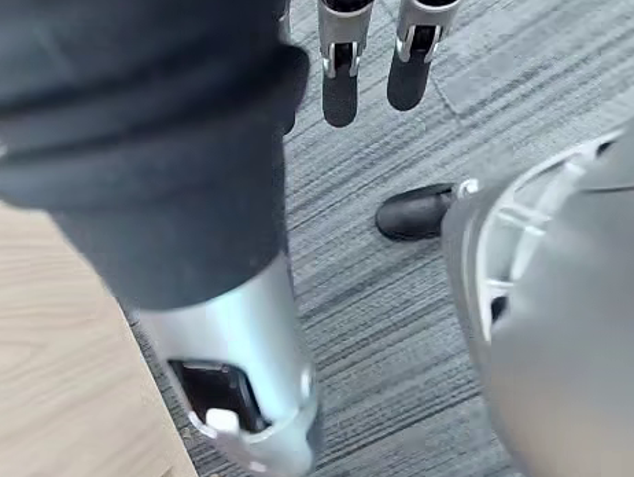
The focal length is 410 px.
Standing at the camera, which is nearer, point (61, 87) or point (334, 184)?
point (61, 87)

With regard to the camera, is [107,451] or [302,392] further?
[107,451]

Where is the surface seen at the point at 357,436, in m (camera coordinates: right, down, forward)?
(0.056, 0.280, 0.611)

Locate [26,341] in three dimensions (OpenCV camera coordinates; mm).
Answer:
(-341, 121, 468)

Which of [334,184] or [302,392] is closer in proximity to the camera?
[302,392]

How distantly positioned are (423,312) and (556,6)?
43.3 cm

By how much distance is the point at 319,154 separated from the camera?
61.0cm

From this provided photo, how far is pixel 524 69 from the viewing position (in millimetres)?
562

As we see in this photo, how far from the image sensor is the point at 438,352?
1.934 feet

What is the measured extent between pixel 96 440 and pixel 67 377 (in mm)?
84

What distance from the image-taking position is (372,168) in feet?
1.960

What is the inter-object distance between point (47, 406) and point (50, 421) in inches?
0.68

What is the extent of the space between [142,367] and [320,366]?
28.1 centimetres

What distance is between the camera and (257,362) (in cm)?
6.3

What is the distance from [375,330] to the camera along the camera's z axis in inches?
23.73

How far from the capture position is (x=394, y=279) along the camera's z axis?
1.957ft

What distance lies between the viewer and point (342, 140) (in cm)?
60.4

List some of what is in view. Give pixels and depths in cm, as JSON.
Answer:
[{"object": "carpet", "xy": [541, 32], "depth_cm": 55.8}]
